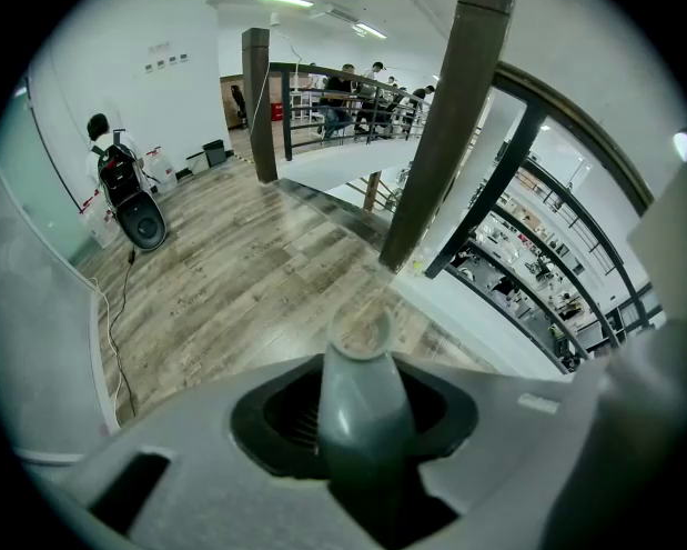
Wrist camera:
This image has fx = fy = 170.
depth margin the point at (349, 277) over the point at (454, 245) = 28.5 cm
depth margin the point at (404, 161) over the point at (426, 230) = 253.9 cm
depth margin the point at (316, 213) over the point at (236, 286) = 40.1 cm
the point at (390, 193) camera distance = 378.9 cm
the point at (454, 245) ↔ the point at (390, 193) distance = 369.9 cm
true distance the point at (404, 161) to the point at (426, 230) = 363.8 cm
